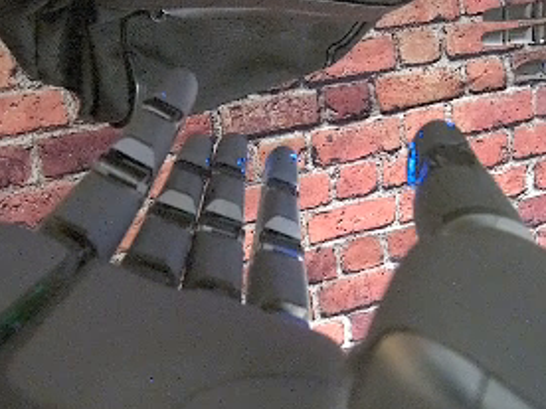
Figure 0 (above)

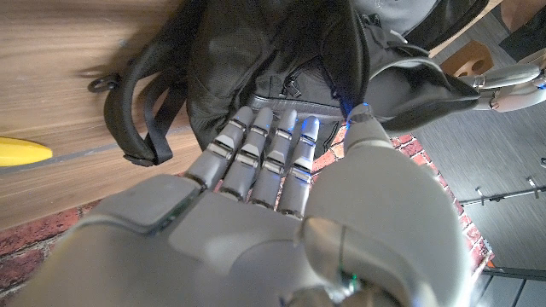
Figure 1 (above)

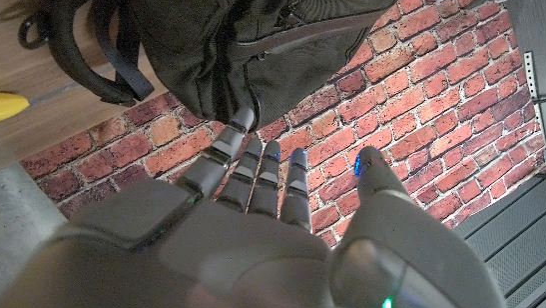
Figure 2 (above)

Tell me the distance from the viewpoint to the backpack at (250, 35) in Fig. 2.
206 millimeters
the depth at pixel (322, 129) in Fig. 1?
442 millimeters
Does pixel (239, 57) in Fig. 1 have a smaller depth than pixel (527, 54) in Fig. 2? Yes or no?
Yes
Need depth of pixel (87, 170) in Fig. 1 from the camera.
384 millimeters
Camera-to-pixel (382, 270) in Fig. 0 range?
873 millimeters
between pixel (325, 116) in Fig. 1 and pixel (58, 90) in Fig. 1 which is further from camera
Pixel (325, 116) in Fig. 1
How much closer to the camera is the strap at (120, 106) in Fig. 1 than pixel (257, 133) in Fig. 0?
532 millimeters
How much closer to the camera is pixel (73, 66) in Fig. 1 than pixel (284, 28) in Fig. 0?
202 millimeters
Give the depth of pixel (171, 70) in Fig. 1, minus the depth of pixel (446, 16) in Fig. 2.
-496 millimeters
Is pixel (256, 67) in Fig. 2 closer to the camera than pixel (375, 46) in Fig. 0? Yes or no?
Yes
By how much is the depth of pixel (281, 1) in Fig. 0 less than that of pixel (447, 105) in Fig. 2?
459 millimeters
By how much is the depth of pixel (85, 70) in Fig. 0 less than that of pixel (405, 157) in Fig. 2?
468 millimeters
